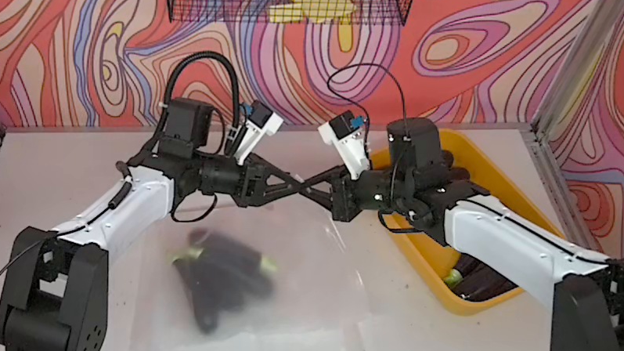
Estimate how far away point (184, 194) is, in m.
0.742
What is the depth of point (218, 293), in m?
0.943
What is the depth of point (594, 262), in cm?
52.9
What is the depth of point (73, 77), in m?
1.165
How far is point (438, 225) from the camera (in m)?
0.683
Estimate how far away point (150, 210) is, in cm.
67.2
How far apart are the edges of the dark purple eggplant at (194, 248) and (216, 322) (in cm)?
12.7
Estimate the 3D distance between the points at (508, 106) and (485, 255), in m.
0.729
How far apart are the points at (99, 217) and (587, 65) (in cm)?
99.3
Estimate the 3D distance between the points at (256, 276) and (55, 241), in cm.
46.5
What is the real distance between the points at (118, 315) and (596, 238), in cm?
90.1
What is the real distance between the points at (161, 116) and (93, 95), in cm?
47.0
